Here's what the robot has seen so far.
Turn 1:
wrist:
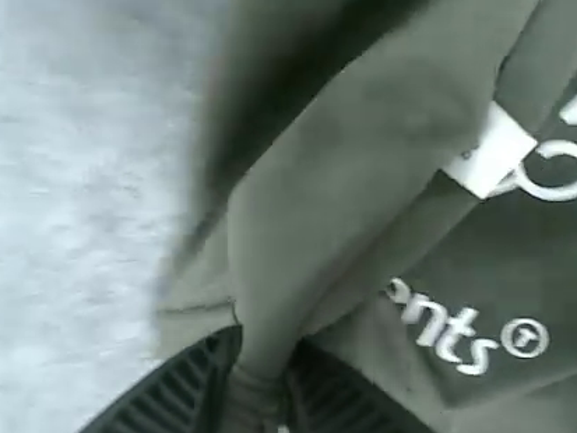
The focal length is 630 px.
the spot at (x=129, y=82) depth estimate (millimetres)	209
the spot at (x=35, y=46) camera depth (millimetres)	211
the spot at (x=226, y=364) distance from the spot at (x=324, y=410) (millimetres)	24
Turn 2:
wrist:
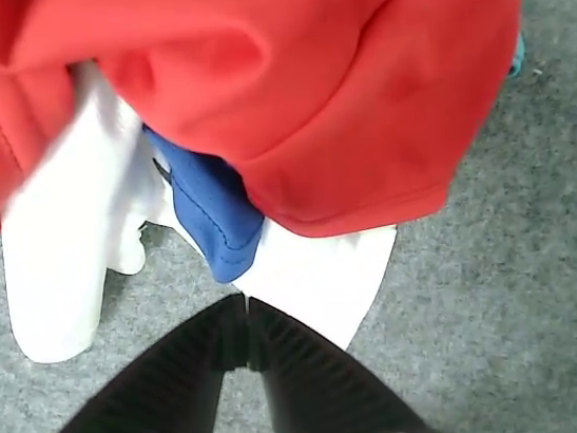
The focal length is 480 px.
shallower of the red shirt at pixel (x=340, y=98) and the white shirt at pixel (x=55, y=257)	red shirt
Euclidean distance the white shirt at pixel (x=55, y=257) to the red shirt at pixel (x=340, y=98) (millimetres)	103
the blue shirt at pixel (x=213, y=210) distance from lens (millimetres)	144
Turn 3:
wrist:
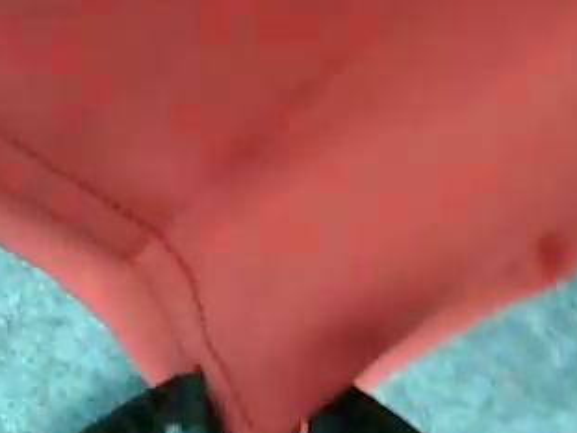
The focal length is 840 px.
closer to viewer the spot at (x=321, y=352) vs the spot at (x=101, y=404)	spot at (x=321, y=352)
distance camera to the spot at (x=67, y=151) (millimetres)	135
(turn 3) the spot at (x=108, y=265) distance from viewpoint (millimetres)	138
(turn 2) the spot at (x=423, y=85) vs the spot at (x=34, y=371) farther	spot at (x=34, y=371)
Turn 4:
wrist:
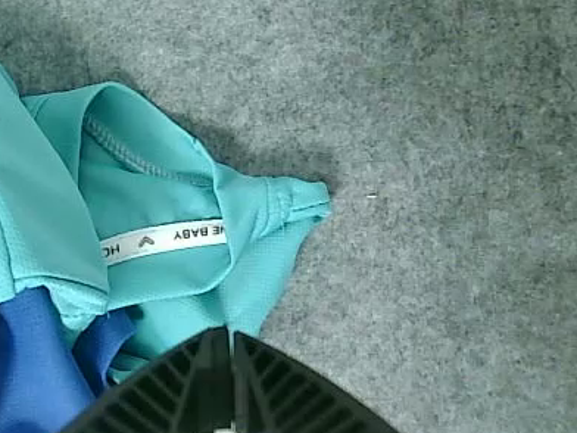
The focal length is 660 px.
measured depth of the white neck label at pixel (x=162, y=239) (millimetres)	236
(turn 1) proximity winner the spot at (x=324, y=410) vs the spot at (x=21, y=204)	spot at (x=324, y=410)
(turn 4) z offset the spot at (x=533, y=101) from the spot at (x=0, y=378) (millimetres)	46
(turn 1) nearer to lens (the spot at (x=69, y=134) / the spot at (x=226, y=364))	spot at (x=226, y=364)
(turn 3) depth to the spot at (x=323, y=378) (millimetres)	124
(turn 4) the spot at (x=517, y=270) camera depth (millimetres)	254
